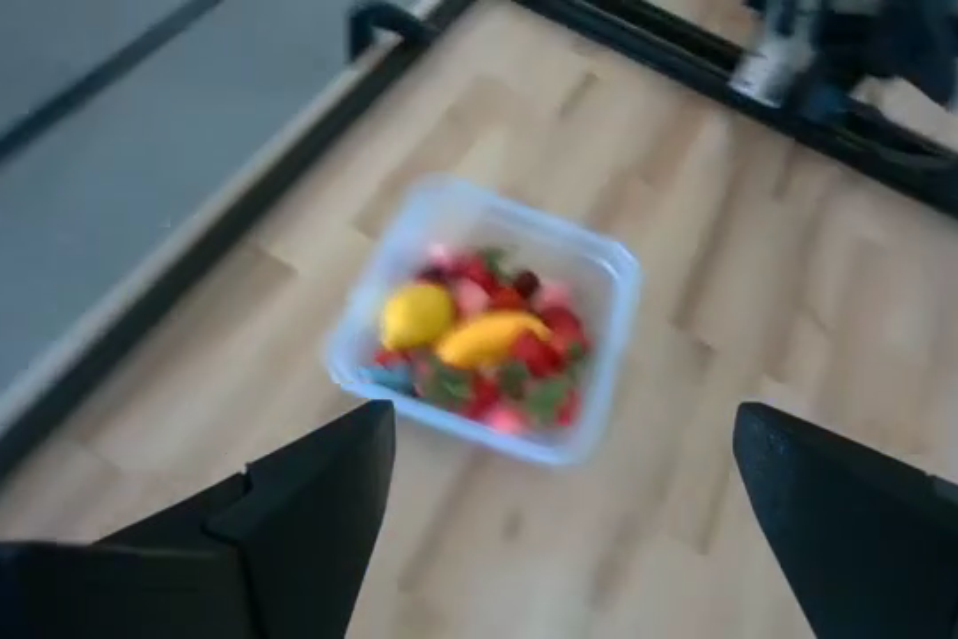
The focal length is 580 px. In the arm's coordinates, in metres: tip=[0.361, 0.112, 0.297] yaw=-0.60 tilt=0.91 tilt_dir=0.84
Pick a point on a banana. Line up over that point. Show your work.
Banana: at (495, 334)
Spot straight below the gripper: (458, 598)
Offset right in the image ≈ 0.015 m
Offset up in the image ≈ 0.166 m
Image right, in the arm's axes = (cos(yaw), sin(yaw)) = (cos(-0.60), sin(-0.60)) = (0.825, -0.565)
Image up, in the arm's axes = (-sin(yaw), cos(yaw)) = (0.565, 0.825)
Move = offset right * image right + offset up * image up = 0.015 * (0.825, -0.565) + 0.166 * (0.565, 0.825) = (0.106, 0.128) m
Goal = tip + move = (0.361, 0.112) + (0.106, 0.128) = (0.467, 0.240) m
Distance to move = sqrt(0.106^2 + 0.128^2) = 0.166 m
Already lined up (within 0.02 m)? 0.166 >= 0.02, so no
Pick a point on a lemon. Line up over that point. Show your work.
Lemon: at (414, 316)
Spot straight below the gripper: (458, 598)
Offset right in the image ≈ -0.043 m
Offset up in the image ≈ 0.179 m
Image right, in the arm's axes = (cos(yaw), sin(yaw)) = (cos(-0.60), sin(-0.60)) = (0.825, -0.565)
Image up, in the arm's axes = (-sin(yaw), cos(yaw)) = (0.565, 0.825)
Move = offset right * image right + offset up * image up = -0.043 * (0.825, -0.565) + 0.179 * (0.565, 0.825) = (0.066, 0.172) m
Goal = tip + move = (0.361, 0.112) + (0.066, 0.172) = (0.427, 0.284) m
Distance to move = sqrt(0.066^2 + 0.172^2) = 0.184 m
Already lined up (within 0.02 m)? 0.184 >= 0.02, so no
